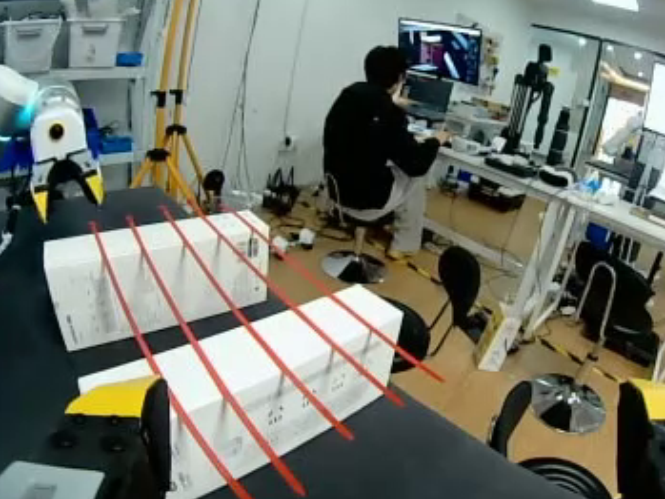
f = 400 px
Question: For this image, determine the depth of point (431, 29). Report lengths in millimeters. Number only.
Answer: 2176

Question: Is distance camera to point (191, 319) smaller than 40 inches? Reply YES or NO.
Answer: YES

